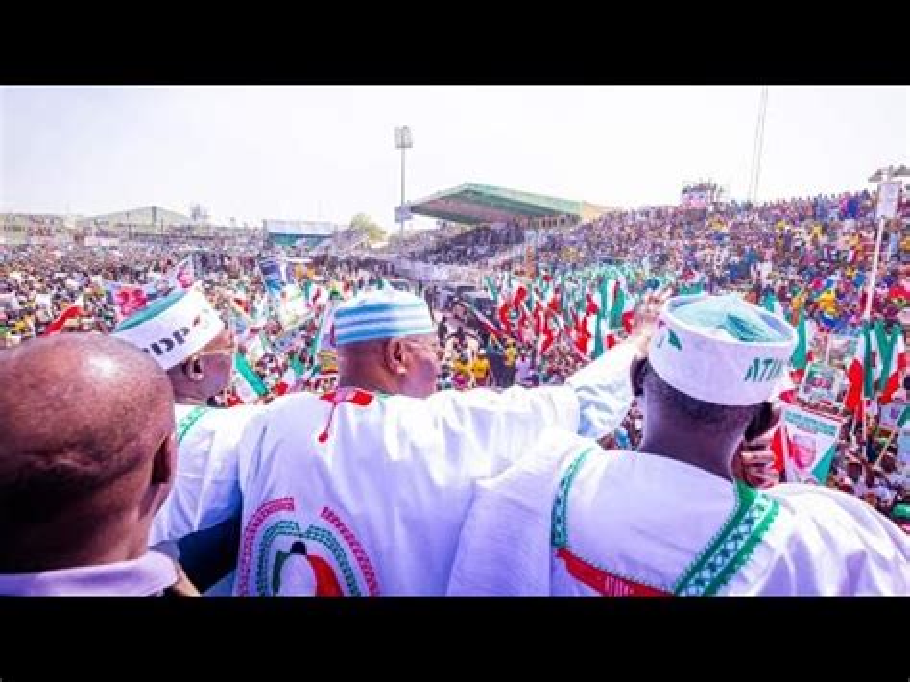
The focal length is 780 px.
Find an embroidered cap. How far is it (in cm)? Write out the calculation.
Pixel: (722, 350)
Edges: (655, 337), (788, 364)
Apparent size = sqrt((788 - 655)^2 + (364 - 337)^2) = 136 px
Real size: about 21.8 cm
Depth = focal length * real size / apparent size = 780 * 21.8 / 136 = 125.0 cm
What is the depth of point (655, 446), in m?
1.29
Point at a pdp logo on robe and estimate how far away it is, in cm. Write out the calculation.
Pixel: (302, 556)
Edges: (242, 542), (375, 573)
Apparent size = sqrt((375 - 242)^2 + (573 - 542)^2) = 137 px
Real size: about 24.7 cm
Depth = focal length * real size / apparent size = 780 * 24.7 / 137 = 140.6 cm
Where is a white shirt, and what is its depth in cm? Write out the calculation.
Pixel: (383, 479)
Edges: (183, 517), (628, 387)
Apparent size = sqrt((628 - 183)^2 + (517 - 387)^2) = 464 px
Real size: about 83.6 cm
Depth = focal length * real size / apparent size = 780 * 83.6 / 464 = 140.5 cm
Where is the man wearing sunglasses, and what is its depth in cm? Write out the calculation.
Pixel: (198, 431)
Edges: (183, 292), (210, 584)
Apparent size = sqrt((210 - 183)^2 + (584 - 292)^2) = 293 px
Real size: about 59.5 cm
Depth = focal length * real size / apparent size = 780 * 59.5 / 293 = 158.4 cm
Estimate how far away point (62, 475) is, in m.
0.96
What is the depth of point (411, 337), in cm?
160.2
